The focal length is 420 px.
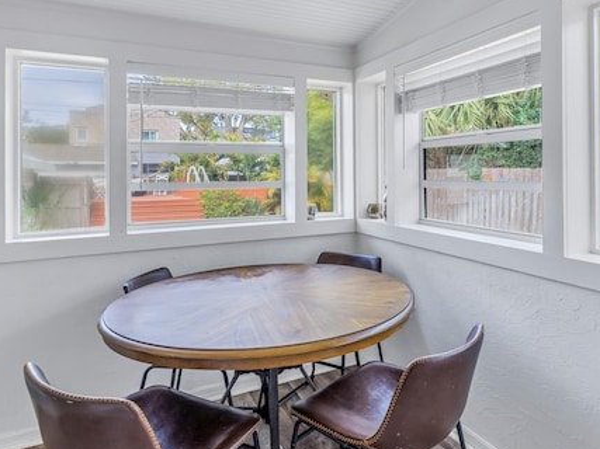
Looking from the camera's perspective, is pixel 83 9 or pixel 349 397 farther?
pixel 83 9

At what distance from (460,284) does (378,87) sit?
1600mm

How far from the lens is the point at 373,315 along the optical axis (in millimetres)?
1611

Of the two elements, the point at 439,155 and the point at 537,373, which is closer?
the point at 537,373

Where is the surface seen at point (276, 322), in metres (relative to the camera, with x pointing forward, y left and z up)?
(1.58, 0.08, -0.36)

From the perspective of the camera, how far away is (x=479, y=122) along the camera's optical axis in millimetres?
2143

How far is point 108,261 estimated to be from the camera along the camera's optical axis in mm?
2474

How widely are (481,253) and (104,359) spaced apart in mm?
2114

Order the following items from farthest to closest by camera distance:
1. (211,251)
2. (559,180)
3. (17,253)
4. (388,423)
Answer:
(211,251), (17,253), (559,180), (388,423)

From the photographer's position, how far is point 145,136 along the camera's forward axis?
2.62 meters

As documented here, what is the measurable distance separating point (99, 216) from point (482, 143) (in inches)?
87.1

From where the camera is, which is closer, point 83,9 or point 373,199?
point 83,9

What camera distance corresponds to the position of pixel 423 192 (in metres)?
2.62

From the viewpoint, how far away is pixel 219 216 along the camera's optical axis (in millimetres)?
2852

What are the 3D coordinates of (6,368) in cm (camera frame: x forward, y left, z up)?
(232, 148, -73)

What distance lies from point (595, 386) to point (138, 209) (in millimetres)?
2469

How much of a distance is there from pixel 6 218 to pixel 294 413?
1.80 m

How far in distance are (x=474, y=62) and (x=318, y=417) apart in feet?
6.03

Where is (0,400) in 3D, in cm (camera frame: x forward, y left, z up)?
(232, 150, -89)

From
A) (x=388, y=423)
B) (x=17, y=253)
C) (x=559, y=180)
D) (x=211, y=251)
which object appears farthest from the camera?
(x=211, y=251)

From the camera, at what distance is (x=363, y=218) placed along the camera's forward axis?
3.02m

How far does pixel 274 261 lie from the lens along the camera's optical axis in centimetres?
285

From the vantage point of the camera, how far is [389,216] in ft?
8.68
